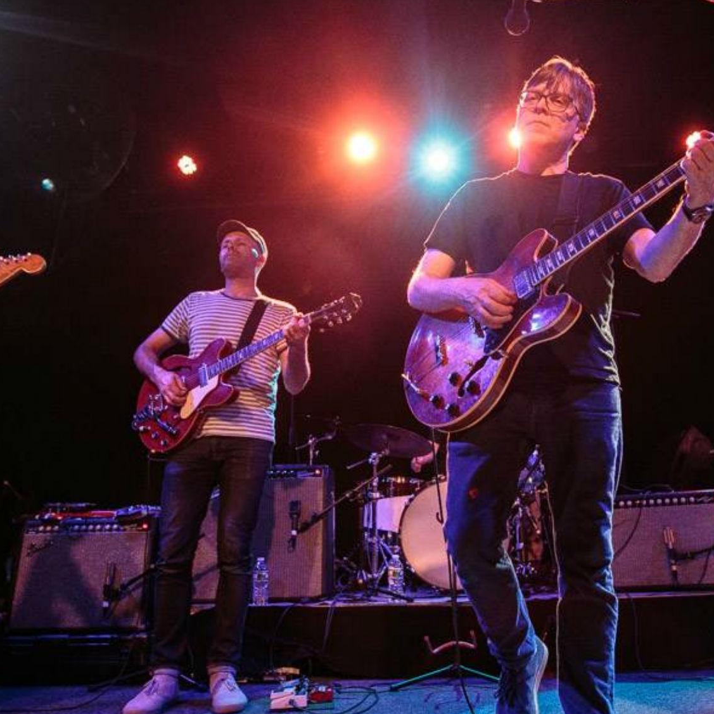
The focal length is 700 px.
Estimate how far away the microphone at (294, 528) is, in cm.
536.9
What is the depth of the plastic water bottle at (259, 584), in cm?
521.9
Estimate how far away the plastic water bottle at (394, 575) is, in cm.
659.8
